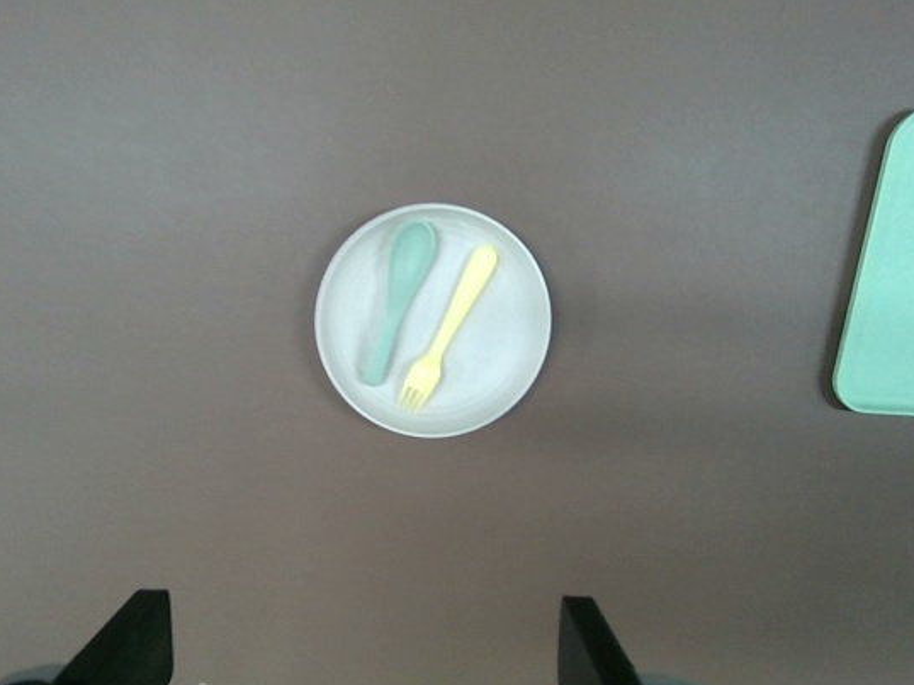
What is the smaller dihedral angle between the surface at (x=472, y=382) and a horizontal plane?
Roughly 5 deg
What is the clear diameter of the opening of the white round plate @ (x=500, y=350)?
Roughly 18.4 cm
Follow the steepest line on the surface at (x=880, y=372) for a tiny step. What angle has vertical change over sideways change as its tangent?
Roughly 2 deg
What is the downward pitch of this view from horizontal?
Roughly 79 deg
